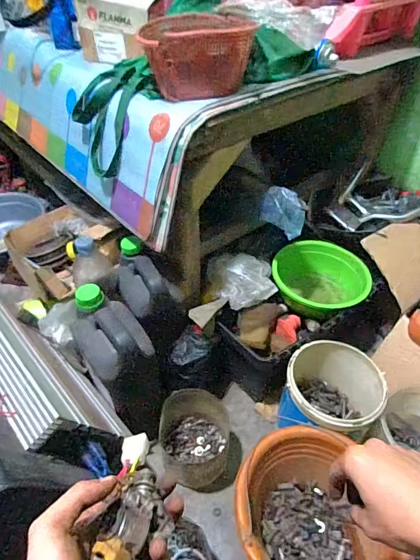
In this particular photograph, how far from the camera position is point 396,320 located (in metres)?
0.852

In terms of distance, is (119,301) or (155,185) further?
(119,301)

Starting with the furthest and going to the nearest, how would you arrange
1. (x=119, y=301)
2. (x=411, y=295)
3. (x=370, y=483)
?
(x=411, y=295) → (x=119, y=301) → (x=370, y=483)

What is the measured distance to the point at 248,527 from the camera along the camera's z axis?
0.555 m

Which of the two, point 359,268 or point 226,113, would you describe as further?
point 359,268

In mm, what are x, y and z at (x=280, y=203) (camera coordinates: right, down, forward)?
(142, -154, 760)

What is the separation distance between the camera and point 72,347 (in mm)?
697

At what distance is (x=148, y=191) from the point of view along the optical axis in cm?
65.7

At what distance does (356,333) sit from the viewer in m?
0.827

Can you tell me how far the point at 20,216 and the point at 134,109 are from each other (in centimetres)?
84.4

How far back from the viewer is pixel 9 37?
3.208ft

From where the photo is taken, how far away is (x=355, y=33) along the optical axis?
0.756m

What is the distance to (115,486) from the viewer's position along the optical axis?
0.297 metres

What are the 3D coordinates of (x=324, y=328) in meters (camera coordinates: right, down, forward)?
(0.240, 0.101, 0.792)

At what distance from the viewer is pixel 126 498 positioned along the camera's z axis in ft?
0.948

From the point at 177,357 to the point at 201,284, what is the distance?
0.196 meters

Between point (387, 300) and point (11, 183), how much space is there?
1369 millimetres

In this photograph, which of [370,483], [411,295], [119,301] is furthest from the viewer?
[411,295]

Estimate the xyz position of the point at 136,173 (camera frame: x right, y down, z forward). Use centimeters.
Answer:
(-13.0, -18.8, 67.1)

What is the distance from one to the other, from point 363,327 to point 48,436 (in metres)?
0.658

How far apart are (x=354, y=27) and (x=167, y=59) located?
0.411m

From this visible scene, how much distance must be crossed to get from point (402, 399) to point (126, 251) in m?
0.655

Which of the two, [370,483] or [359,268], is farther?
[359,268]
